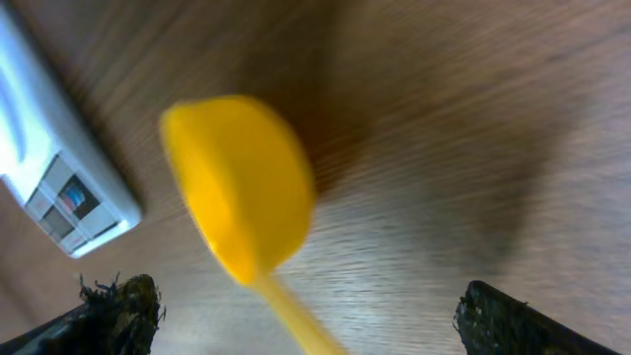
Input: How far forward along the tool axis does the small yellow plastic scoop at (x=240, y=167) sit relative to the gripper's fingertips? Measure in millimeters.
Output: 22mm
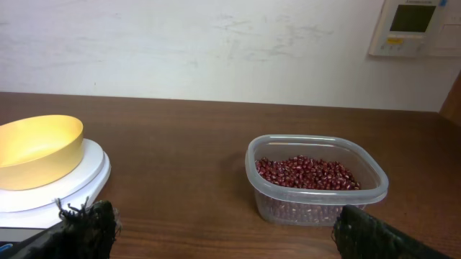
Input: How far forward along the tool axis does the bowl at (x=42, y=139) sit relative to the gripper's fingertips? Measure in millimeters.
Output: 227mm
